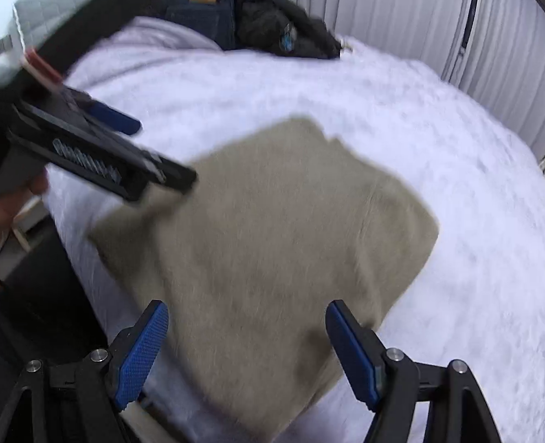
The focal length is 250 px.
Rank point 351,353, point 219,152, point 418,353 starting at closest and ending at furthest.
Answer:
point 351,353
point 418,353
point 219,152

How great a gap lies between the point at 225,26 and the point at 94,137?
812 mm

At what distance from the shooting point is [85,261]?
178 mm

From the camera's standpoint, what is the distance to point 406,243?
180 millimetres

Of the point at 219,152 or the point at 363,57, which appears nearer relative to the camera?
the point at 219,152

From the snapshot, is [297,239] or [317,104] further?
[317,104]

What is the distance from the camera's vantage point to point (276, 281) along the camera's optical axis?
0.150m

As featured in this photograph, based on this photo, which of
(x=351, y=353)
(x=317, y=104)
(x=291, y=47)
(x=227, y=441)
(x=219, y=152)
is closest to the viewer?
(x=351, y=353)

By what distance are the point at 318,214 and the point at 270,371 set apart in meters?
0.119

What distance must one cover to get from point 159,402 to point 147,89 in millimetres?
522

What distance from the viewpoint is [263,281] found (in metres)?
0.149

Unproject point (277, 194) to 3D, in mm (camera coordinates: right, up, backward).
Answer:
(4, 22, -200)

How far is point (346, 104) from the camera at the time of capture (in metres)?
0.451

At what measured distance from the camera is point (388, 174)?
0.254 m

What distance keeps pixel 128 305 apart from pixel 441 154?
0.532 meters

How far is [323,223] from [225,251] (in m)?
0.075

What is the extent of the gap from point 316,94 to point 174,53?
18.03 inches

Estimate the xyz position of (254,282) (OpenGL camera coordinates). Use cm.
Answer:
(-1.1, -3.7, -14.8)

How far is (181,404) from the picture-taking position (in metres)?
0.129

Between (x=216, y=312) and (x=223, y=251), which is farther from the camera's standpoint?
(x=223, y=251)

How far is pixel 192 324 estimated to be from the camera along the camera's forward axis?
12.8 centimetres

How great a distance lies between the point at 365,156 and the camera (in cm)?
33.8

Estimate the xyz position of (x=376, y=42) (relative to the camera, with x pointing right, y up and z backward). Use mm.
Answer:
(831, 1358, -1425)
